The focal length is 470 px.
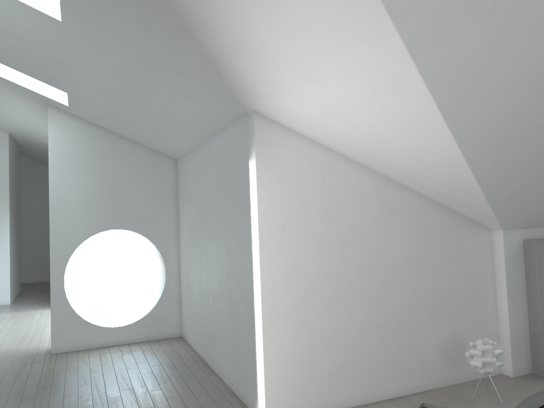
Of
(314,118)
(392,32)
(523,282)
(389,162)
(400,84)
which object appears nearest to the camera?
(392,32)

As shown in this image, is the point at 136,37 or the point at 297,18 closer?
the point at 297,18

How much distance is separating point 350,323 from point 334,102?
2040mm

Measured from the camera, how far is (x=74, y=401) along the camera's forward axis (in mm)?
4563

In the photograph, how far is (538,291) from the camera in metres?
4.74

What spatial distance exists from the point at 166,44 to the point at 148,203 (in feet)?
12.8

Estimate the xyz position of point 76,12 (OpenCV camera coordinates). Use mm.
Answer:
(-1392, -1261, 3347)

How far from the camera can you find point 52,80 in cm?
525

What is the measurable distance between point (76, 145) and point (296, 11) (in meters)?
5.03

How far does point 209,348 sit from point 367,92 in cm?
377

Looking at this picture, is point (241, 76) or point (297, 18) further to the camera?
point (241, 76)

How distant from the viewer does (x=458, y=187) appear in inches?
160

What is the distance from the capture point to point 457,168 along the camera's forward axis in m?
3.67

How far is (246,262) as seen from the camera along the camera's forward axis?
422 cm

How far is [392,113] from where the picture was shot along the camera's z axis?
315cm

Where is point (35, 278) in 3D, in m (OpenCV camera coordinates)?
(-7.16, 2.67, 14.27)

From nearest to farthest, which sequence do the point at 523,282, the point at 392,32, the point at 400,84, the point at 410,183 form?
the point at 392,32 < the point at 400,84 < the point at 410,183 < the point at 523,282

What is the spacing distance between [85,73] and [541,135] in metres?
4.03

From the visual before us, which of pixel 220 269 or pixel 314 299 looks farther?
pixel 220 269

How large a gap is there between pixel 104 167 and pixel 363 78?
4842mm

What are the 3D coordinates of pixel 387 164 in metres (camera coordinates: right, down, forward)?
(1.01, -0.22, 4.13)

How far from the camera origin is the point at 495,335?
4840mm

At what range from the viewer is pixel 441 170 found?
3.82m
